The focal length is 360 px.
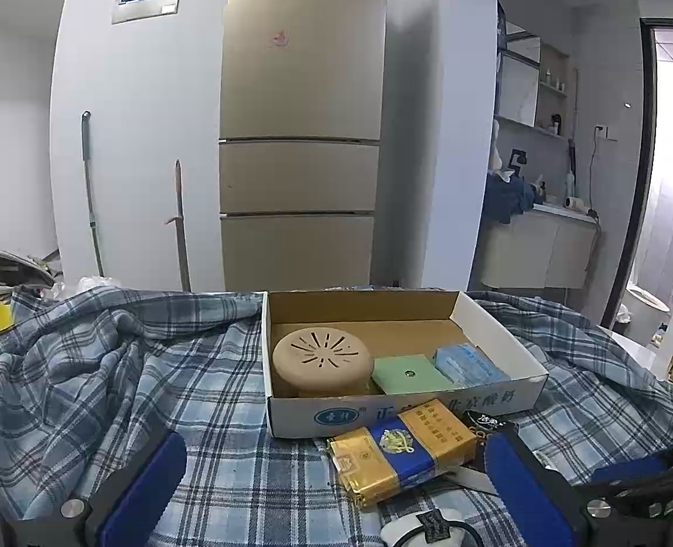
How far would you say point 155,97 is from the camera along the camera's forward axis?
1.333 m

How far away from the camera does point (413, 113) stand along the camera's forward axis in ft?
4.687

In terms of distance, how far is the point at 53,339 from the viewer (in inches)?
10.77

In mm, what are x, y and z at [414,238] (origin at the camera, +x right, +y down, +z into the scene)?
(325, -153, 1490)

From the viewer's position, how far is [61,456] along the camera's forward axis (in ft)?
0.532

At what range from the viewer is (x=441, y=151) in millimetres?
1270

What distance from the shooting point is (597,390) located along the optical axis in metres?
0.297

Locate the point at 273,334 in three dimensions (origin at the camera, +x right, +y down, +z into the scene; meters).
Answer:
(-0.067, 0.064, 0.377)

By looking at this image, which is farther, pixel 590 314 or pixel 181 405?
pixel 590 314

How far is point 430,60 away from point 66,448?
1.565m

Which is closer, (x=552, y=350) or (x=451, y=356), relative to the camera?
(x=451, y=356)

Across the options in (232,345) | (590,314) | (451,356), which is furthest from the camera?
(590,314)

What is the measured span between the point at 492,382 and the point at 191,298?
31.2cm

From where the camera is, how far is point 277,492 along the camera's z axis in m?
0.192

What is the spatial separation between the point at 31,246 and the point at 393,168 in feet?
9.581

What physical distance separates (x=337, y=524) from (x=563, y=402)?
9.95 inches

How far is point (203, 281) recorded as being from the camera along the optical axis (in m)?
1.648

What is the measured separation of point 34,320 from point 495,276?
1618 millimetres

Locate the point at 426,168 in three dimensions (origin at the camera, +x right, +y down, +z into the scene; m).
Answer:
(0.353, -0.422, 1.363)

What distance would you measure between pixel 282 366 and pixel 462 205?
4.184 feet

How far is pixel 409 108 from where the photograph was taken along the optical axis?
4.795 ft

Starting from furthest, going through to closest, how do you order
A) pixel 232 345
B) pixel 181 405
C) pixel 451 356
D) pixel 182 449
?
1. pixel 232 345
2. pixel 451 356
3. pixel 181 405
4. pixel 182 449
